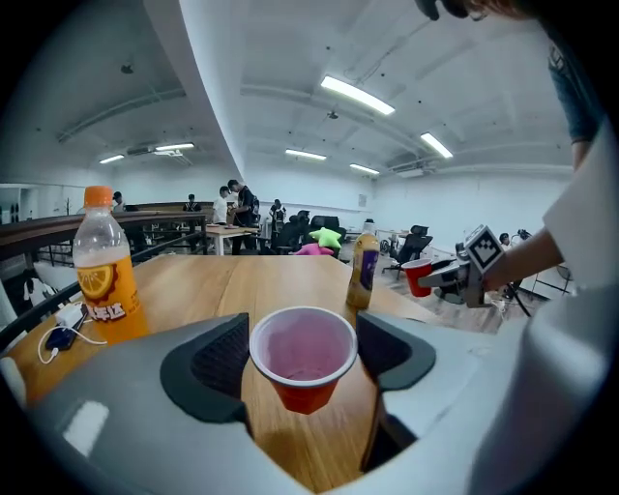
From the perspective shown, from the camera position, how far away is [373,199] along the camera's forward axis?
252.92 inches

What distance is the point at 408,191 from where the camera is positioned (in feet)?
15.467

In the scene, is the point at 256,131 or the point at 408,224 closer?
the point at 256,131

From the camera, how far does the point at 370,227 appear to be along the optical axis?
348mm

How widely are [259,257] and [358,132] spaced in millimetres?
4526

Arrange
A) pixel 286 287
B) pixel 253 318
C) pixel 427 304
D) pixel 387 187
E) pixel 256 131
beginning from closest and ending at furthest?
pixel 253 318 < pixel 286 287 < pixel 427 304 < pixel 256 131 < pixel 387 187

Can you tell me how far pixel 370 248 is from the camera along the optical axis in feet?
1.088

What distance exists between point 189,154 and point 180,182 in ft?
3.513

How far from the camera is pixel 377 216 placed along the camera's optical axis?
6.165 metres

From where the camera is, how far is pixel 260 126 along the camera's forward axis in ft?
10.856

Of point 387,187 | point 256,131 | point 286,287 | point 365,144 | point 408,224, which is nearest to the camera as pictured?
point 286,287

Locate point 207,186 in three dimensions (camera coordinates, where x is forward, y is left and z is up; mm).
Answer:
(4501, 3587, 2150)

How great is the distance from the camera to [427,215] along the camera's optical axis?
13.335 ft

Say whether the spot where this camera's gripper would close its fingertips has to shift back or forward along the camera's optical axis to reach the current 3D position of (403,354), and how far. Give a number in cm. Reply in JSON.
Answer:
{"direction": "back", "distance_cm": 6.8}

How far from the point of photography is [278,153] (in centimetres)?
471.9

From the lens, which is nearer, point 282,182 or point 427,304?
point 427,304

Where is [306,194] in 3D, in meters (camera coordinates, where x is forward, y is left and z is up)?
(5.633, -0.001, 2.011)

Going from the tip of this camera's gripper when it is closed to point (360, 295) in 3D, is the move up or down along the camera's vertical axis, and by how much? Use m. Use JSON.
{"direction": "down", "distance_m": 0.078}

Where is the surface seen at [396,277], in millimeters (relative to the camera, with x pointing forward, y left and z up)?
(2635, -1819, -669)

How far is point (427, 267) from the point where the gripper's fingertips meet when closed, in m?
0.302

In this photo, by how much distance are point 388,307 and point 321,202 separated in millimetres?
5831

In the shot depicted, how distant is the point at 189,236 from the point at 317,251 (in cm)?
129.4

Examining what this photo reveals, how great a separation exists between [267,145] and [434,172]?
218.48 inches

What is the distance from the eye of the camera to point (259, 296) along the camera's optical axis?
0.390 metres

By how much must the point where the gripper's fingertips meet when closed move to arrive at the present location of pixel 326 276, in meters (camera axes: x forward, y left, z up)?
(0.464, -0.074, -0.076)

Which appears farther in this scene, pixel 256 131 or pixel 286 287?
pixel 256 131

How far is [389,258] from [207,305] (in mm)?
4727
